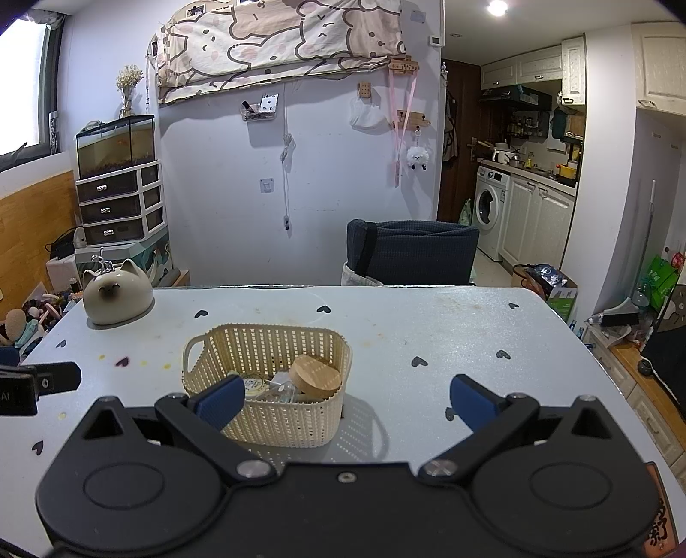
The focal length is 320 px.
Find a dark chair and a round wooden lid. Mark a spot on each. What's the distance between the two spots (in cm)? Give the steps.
Dark chair: pixel (412, 253), depth ≈ 84.5 cm
Round wooden lid: pixel (315, 377), depth ≈ 39.2 cm
Gap across the image ≈ 30.5 cm
Depth gap = 84.5 − 39.2 = 45.3 cm
Straight-line distance = √(gap across the image² + depth gap²) = √(30.5² + 45.3²) = 54.6 cm
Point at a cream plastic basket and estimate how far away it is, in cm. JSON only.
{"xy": [283, 423], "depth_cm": 31.7}
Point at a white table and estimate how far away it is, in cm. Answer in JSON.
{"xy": [450, 326], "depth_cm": 58.7}
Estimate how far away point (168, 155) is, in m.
1.055
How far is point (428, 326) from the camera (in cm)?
58.9
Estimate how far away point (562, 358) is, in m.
0.490
